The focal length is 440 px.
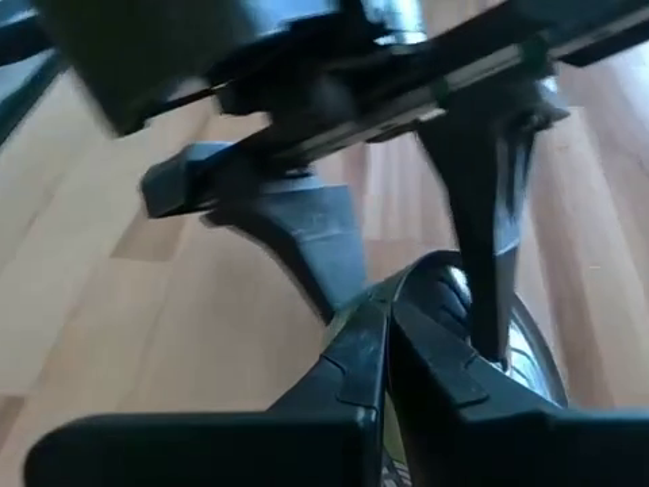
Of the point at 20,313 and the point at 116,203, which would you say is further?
the point at 116,203

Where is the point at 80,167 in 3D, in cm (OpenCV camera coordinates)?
(-14.4, -4.5, 26.8)

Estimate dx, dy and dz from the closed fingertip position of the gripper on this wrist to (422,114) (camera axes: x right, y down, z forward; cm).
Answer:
(1.1, -5.6, 1.7)

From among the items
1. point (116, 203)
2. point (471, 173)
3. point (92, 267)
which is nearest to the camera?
point (471, 173)

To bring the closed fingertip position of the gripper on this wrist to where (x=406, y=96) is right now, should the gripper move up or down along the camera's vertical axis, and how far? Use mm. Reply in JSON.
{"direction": "up", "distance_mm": 60}

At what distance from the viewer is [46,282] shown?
22.0 centimetres

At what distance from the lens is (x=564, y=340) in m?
0.18

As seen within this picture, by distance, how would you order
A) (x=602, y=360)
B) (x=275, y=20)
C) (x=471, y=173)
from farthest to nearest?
(x=602, y=360) > (x=471, y=173) > (x=275, y=20)

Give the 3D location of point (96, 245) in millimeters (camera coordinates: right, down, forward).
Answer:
(-116, 1, 231)

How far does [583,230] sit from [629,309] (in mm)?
45

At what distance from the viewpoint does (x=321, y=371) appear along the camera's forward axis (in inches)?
2.75

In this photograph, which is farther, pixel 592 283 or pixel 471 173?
pixel 592 283

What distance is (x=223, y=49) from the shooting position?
0.08 meters

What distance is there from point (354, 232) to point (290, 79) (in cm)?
7.0

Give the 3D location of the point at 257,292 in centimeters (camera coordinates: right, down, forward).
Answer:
(-3.1, 2.3, 20.7)

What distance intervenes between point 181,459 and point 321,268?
0.391 ft

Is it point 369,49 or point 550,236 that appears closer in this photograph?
point 369,49

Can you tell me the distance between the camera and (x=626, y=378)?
0.558ft

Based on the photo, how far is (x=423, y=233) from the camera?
0.22 metres

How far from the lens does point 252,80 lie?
0.432ft

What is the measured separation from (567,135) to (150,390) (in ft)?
0.85

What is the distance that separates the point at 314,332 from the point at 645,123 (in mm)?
237

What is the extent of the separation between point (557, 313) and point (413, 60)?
13.4cm

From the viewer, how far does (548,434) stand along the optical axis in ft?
0.12

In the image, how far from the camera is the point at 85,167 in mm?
268

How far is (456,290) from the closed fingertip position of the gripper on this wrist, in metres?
0.04

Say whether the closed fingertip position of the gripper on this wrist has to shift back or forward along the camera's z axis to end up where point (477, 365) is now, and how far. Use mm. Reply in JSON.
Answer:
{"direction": "back", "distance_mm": 38}
